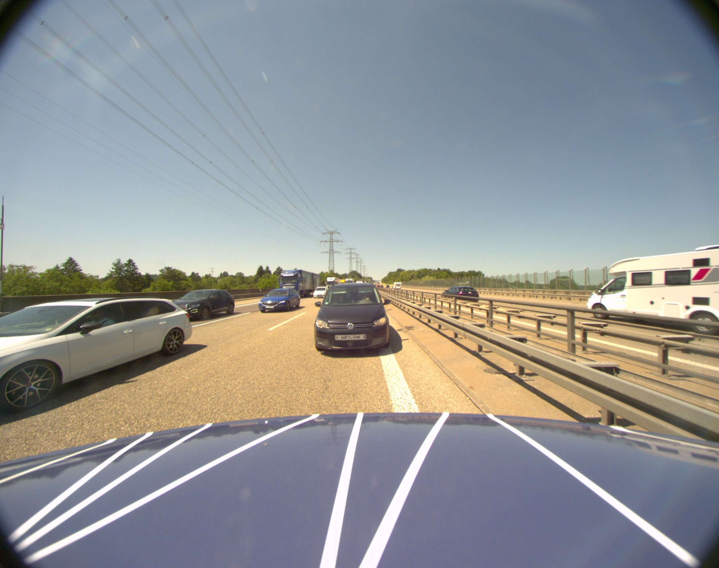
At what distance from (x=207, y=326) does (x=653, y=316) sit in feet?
60.0

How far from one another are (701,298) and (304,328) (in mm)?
13706

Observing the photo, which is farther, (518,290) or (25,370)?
(518,290)

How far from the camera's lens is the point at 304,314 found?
15294mm

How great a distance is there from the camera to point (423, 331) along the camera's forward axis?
827 cm

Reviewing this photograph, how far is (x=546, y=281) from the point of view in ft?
107

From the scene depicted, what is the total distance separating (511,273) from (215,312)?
4236cm

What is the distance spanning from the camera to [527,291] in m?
36.4

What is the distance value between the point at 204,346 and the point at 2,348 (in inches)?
158

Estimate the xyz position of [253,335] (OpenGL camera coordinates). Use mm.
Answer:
(-3818, -1721, -9024)

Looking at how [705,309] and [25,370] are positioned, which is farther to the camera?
[705,309]

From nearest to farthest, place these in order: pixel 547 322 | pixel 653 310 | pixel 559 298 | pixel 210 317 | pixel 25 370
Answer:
pixel 25 370 < pixel 547 322 < pixel 653 310 < pixel 210 317 < pixel 559 298

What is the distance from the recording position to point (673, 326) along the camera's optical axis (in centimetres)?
915

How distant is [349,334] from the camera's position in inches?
207

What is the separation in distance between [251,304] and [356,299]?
18954mm

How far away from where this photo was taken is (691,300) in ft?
28.3

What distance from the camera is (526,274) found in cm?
3681

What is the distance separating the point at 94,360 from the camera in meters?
4.23

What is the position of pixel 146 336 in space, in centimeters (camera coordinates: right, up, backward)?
(-448, -104, -527)

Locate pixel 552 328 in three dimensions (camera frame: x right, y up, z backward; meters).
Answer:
(4.43, -0.96, -5.84)

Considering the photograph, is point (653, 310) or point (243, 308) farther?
point (243, 308)

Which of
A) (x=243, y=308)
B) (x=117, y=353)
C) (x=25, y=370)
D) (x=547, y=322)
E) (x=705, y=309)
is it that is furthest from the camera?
(x=243, y=308)

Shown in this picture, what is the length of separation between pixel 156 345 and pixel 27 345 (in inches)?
78.5
